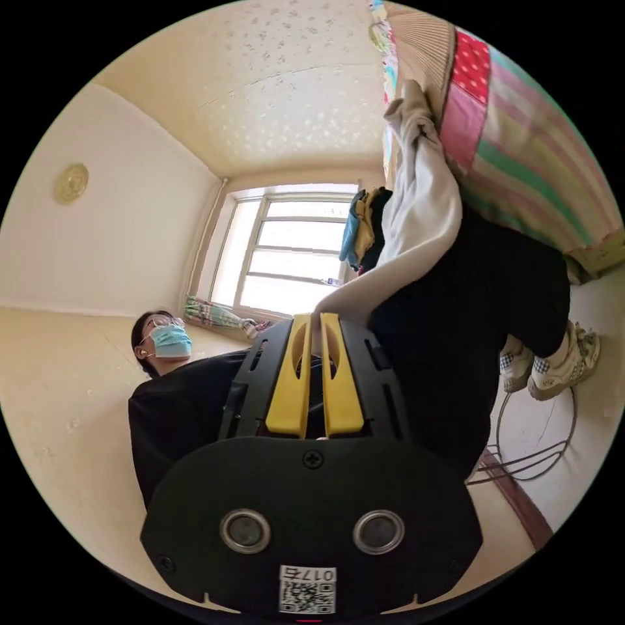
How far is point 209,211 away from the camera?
246.6 cm

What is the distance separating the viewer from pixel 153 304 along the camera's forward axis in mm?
2075

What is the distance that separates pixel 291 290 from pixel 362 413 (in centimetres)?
224.6

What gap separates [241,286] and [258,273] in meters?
0.33

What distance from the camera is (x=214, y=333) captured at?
7.269 feet

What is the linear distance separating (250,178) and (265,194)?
0.40m

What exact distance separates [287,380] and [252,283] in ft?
8.40

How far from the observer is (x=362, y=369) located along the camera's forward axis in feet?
0.26

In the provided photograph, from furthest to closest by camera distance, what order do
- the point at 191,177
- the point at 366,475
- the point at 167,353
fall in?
the point at 191,177, the point at 167,353, the point at 366,475

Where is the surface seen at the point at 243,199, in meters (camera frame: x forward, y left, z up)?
(2.538, 1.177, 1.998)

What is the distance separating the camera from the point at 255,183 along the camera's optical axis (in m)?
2.23

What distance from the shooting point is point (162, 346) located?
21.76 inches

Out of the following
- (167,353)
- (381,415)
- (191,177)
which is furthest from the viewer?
(191,177)

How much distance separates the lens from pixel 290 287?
2263mm

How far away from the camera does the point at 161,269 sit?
6.819ft

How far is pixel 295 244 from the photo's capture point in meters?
2.28

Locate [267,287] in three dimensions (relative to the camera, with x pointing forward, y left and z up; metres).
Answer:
(2.355, 0.617, 0.426)

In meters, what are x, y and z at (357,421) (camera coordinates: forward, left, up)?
(0.060, -0.016, -0.038)

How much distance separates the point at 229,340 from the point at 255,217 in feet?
6.07

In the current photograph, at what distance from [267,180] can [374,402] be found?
119.86 inches

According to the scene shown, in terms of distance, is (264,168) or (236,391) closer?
(236,391)

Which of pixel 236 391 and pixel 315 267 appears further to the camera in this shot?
pixel 315 267

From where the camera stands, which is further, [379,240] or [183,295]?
[183,295]
